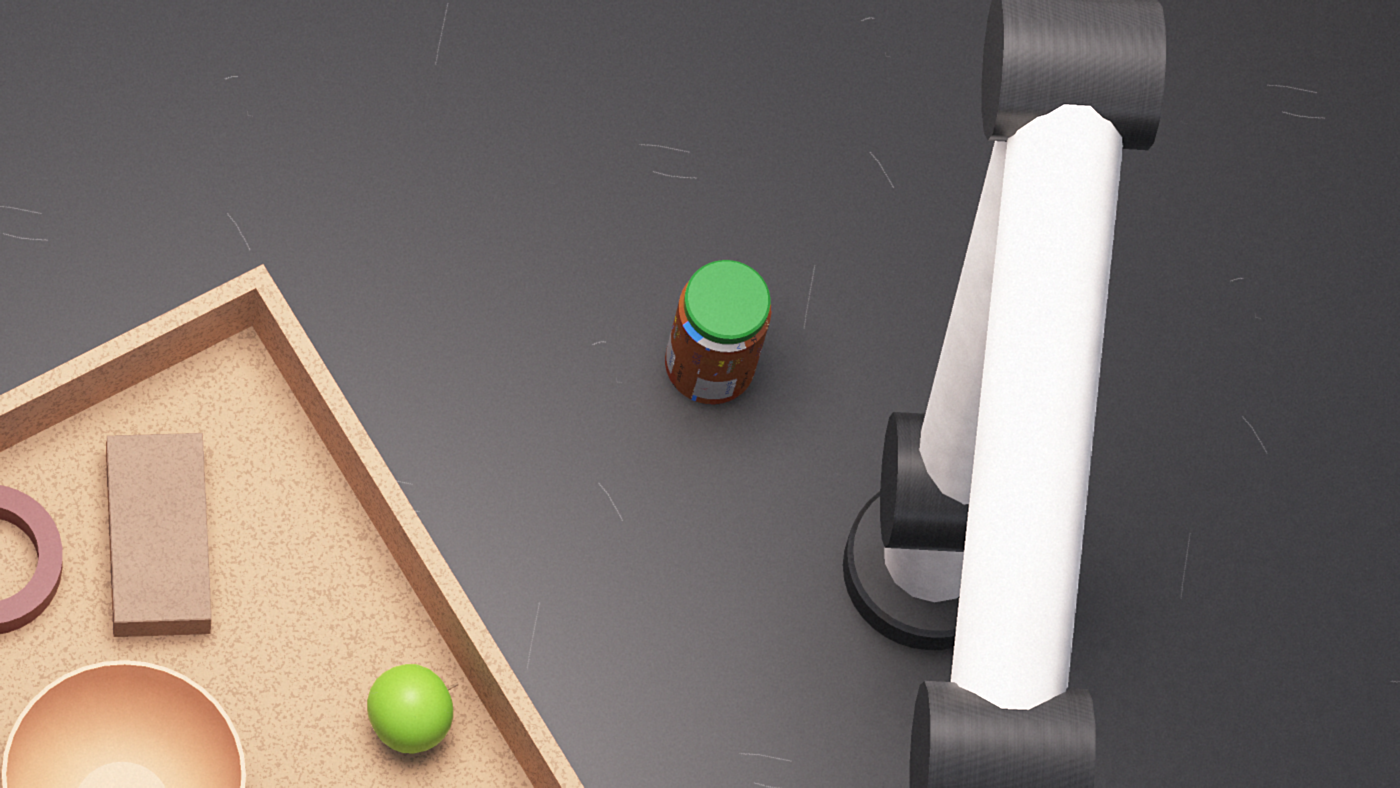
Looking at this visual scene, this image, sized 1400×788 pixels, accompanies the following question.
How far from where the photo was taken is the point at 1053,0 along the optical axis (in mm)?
3994

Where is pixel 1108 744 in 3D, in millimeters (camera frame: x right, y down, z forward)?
(305, 262, 4564)

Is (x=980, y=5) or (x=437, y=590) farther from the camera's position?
(x=980, y=5)

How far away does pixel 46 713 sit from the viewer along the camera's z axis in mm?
4429

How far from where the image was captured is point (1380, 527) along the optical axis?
15.277 ft

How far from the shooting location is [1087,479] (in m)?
3.969

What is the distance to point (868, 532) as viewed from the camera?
4.571 meters

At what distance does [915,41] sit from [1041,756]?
1010 millimetres

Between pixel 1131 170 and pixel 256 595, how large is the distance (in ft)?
2.530

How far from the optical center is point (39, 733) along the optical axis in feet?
14.541

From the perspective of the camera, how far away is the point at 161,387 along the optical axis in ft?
15.058

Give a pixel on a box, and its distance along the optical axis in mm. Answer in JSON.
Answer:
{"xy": [158, 535], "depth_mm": 4509}

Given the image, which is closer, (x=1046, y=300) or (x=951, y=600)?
(x=1046, y=300)

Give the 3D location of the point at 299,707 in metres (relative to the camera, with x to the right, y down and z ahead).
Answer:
(-0.295, 0.231, 4.503)

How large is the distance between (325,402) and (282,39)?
0.343 meters

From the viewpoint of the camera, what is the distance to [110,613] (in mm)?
4516

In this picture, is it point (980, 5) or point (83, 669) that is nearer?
point (83, 669)

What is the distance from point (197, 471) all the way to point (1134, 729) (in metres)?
0.726
